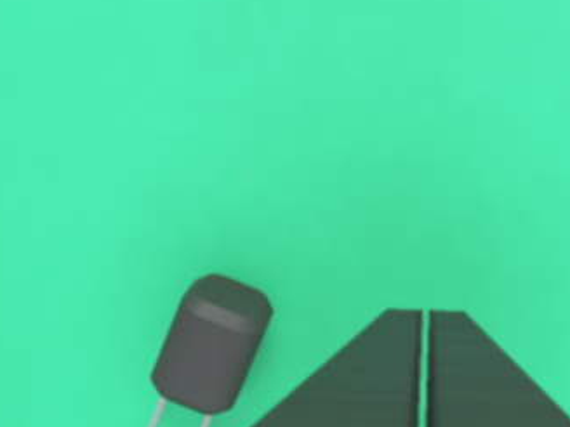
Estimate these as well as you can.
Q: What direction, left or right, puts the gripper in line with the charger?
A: Pretty sure it's left.
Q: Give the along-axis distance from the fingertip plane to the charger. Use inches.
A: It's 3.6 inches.
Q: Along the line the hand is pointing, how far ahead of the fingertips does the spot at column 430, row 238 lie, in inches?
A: 4.8 inches.
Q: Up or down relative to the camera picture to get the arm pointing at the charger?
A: Down from the camera's view.
